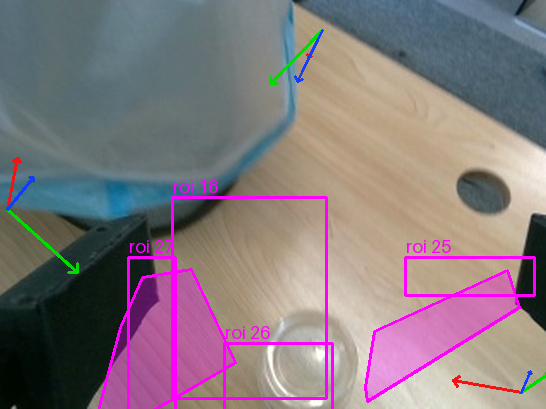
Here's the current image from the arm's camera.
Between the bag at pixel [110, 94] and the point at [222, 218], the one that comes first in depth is the bag at pixel [110, 94].
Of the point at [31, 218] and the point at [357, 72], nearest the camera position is the point at [31, 218].
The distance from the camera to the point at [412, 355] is 267 mm.
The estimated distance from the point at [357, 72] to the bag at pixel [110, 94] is 330 mm.
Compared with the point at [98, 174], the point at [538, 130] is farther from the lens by 893 mm.
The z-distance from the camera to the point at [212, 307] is 295 mm.
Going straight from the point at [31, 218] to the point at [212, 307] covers 189 mm.
